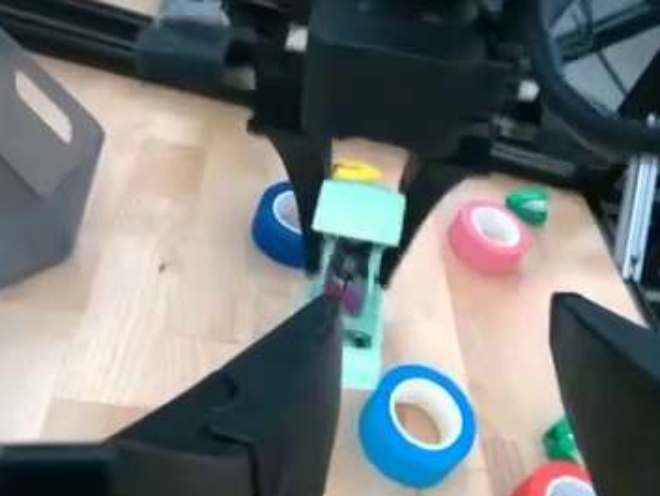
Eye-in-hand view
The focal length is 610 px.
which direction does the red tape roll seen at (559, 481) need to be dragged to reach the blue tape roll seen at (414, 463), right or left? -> left
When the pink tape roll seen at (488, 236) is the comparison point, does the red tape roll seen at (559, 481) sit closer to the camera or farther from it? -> closer
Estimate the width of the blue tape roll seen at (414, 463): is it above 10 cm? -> no
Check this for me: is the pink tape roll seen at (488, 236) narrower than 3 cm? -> no
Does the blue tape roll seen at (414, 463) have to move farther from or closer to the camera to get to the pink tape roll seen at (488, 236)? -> farther
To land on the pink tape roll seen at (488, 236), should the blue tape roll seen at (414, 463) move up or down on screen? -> up
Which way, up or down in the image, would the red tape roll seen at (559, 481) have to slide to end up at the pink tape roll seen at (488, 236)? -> up
